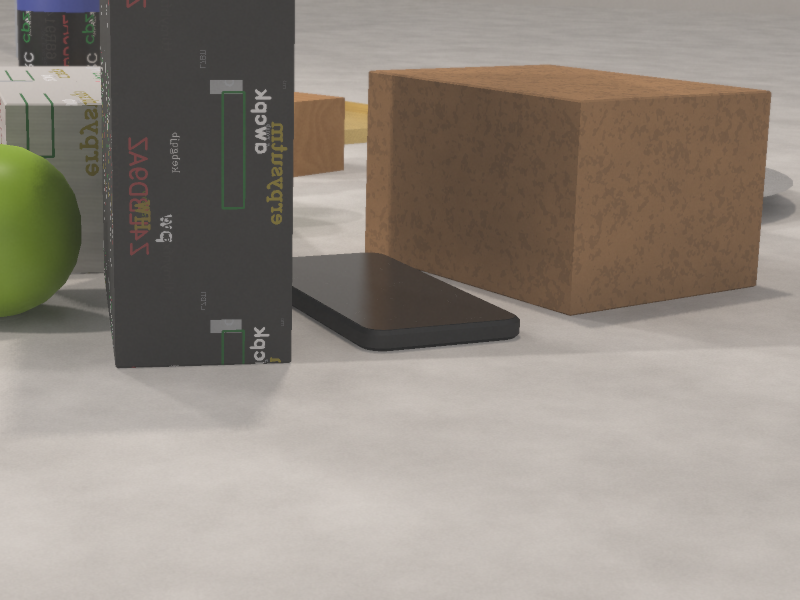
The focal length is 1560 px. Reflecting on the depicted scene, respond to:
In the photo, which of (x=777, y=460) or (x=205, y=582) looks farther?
(x=777, y=460)

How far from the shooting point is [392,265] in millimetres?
698

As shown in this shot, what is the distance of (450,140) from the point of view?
2.290ft

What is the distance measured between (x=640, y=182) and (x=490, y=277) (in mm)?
79

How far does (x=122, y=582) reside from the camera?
37.1 centimetres

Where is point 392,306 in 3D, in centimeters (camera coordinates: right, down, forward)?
(-0.3, 0.3, 62.0)

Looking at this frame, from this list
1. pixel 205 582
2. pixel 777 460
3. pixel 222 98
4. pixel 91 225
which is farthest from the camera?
pixel 91 225

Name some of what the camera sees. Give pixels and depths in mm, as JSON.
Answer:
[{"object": "box", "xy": [567, 182], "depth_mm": 638}]

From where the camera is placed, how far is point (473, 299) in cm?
63.6

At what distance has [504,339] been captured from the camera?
1.984 ft

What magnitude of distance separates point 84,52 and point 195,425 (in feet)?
2.100

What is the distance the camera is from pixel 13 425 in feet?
1.594

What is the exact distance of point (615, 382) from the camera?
55.1cm

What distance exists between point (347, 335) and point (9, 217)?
13.4 cm

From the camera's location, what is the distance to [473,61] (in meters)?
1.993

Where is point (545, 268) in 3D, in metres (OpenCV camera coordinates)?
(0.061, -0.013, 0.655)

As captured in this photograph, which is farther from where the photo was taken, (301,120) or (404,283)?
(301,120)

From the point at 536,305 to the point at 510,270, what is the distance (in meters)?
0.021
